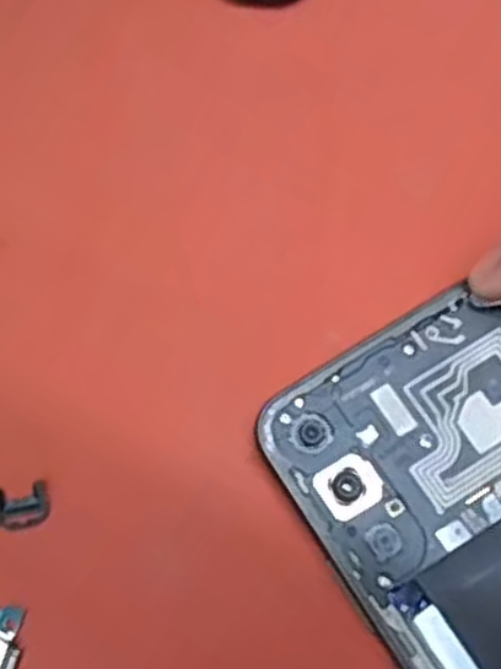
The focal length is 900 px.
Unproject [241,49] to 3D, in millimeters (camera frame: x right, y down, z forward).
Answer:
(-3, -80, 256)

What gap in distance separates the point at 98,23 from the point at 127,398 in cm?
11.1

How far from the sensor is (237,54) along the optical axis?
0.835ft

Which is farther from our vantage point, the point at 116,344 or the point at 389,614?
the point at 116,344

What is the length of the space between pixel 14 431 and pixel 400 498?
9.5 centimetres

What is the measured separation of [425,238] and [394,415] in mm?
56

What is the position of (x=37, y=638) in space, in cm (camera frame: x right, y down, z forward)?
(-4.9, 7.0, 20.5)

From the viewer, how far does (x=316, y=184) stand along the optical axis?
0.248 metres

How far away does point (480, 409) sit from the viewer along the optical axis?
219mm

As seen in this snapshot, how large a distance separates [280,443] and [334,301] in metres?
0.044

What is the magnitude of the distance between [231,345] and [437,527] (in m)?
0.067

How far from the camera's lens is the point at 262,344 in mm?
232

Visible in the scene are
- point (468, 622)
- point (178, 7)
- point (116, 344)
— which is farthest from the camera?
point (178, 7)

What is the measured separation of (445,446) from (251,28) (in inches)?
5.07

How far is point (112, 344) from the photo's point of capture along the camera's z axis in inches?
8.99

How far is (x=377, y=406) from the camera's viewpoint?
0.218 m

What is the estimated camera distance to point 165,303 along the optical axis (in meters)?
0.232

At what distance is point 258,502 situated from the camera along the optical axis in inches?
8.65

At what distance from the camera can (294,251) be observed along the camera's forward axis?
24.1cm

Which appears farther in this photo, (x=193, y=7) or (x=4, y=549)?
(x=193, y=7)

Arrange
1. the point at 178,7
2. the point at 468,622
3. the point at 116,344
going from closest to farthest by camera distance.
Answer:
the point at 468,622 < the point at 116,344 < the point at 178,7

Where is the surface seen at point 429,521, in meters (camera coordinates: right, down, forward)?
(0.041, 0.043, 0.211)

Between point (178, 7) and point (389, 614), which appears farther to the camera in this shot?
point (178, 7)
